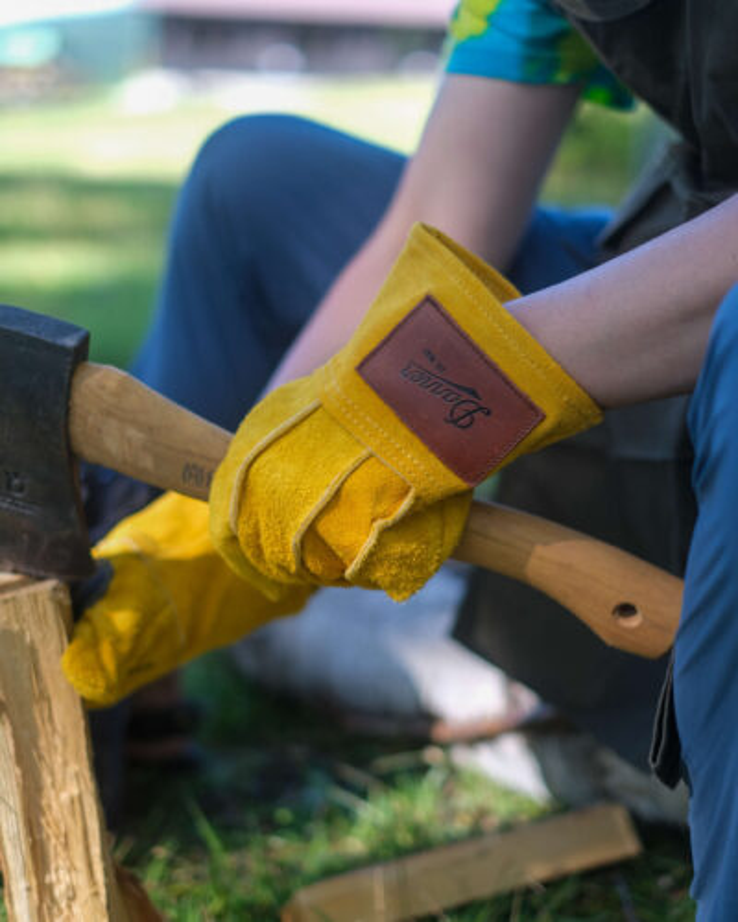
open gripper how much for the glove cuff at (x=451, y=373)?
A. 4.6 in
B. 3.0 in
A
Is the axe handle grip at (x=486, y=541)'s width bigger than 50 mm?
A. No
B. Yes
A
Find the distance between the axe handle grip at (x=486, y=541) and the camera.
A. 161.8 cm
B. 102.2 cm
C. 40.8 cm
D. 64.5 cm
B
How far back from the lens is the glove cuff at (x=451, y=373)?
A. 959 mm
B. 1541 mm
A
